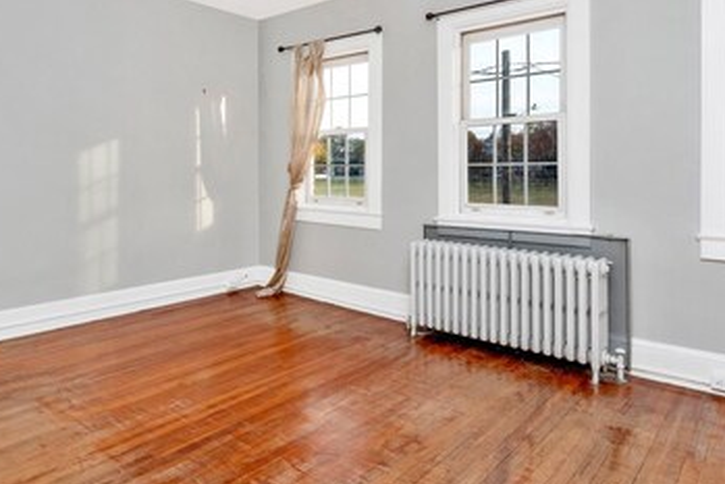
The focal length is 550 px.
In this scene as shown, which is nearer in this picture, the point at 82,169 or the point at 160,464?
the point at 160,464

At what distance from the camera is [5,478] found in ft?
7.41

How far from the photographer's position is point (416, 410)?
297 cm

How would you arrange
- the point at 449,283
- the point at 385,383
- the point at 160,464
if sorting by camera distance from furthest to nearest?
the point at 449,283 → the point at 385,383 → the point at 160,464

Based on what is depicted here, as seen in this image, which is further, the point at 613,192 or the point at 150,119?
the point at 150,119

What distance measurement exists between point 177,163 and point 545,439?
3.66m

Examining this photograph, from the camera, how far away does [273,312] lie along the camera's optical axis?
186 inches

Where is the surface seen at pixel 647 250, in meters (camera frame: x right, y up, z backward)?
(1.69, -0.02, -3.41)

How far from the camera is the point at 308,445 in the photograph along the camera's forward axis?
2584mm

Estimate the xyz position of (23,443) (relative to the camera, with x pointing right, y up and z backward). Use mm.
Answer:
(-1534, -889, -2529)

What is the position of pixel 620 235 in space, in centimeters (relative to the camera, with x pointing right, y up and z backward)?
(157, 7, -349)

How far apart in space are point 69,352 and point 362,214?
8.05 feet

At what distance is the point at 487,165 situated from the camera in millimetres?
4118

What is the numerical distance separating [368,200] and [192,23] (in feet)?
7.56

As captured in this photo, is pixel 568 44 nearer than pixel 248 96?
Yes

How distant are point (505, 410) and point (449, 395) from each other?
1.00 feet

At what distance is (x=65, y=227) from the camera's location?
4114 mm

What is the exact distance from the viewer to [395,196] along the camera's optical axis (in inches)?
179

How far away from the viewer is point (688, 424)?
2.87m

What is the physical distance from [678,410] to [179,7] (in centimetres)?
470

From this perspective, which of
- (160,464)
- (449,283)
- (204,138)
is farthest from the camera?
(204,138)

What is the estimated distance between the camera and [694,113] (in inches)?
124

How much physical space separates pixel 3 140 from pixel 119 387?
2.00 meters
